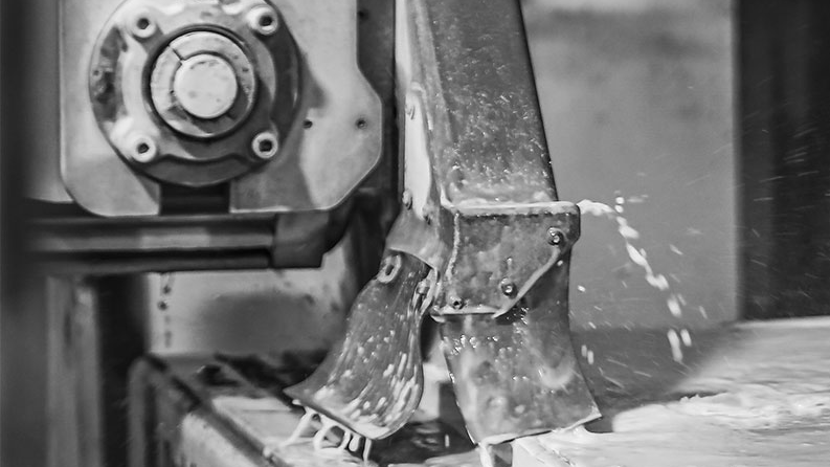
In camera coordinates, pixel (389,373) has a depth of 4.1 ft.
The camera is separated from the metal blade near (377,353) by 4.2 ft.
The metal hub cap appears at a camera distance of 4.2 ft.
